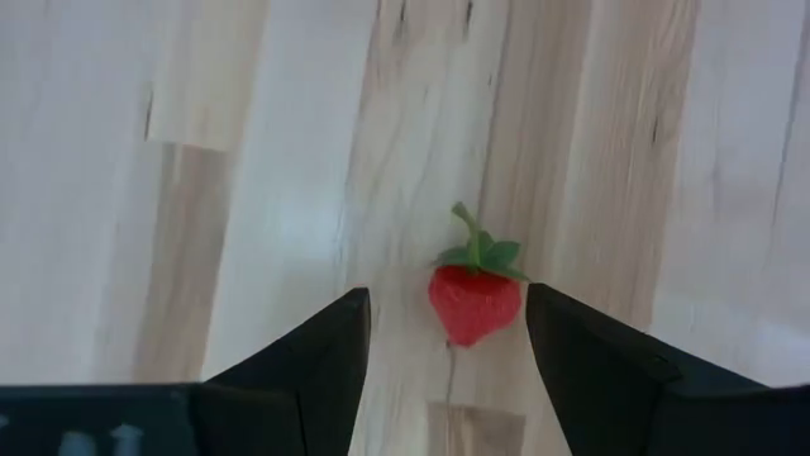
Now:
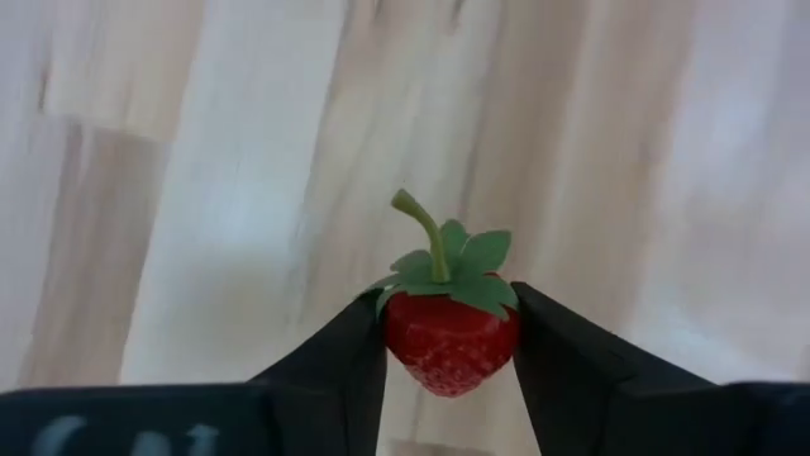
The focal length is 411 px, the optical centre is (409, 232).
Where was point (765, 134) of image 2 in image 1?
[786, 105]
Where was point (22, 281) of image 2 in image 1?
[137, 270]
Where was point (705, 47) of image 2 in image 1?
[713, 27]
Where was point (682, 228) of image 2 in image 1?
[700, 202]
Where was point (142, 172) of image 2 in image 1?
[218, 181]
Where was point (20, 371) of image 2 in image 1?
[138, 339]
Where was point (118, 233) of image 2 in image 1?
[202, 230]
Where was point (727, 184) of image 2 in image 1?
[746, 156]
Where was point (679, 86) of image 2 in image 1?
[687, 67]
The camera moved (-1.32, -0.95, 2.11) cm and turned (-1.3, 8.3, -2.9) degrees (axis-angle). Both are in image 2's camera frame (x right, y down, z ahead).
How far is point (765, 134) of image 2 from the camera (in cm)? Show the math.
Same point in image 1: (786, 105)
Lens distortion: small
Corrected for the turn = (786, 105) rotated by (1.3, -8.3, 2.9) degrees = (696, 125)
Disparity in x = 696 − 765 = -69 px
Pixels from centre = 696 − 409 = 287 px
Depth = (focal length × move right − pixels from centre × move ahead) ÷ disparity = (411 × (-1.32) − 287 × 2.11) ÷ (-69) = (-542.52 − 605.57) ÷ (-69) = -1148.09 ÷ (-69) = 16.6 cm
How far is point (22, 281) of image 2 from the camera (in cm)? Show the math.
Same point in image 1: (137, 270)
Lens distortion: small
Corrected for the turn = (137, 270) rotated by (1.3, -8.3, 2.9) degrees = (41, 248)
Disparity in y = 248 − 281 = -33 px
Pixels from centre = 248 − 232 = 16 px
Depth = (focal length × move down − pixels from centre × move ahead) ÷ disparity = (411 × (-0.95) − 16 × 2.11) ÷ (-33) = (-390.45 − 33.76) ÷ (-33) = -424.21 ÷ (-33) = 12.9 cm
